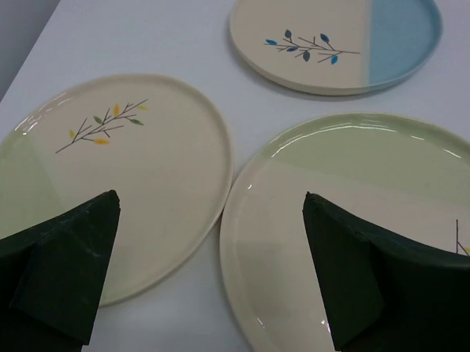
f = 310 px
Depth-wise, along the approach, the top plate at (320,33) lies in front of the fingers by 237 millimeters.
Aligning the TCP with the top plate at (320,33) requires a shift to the right.
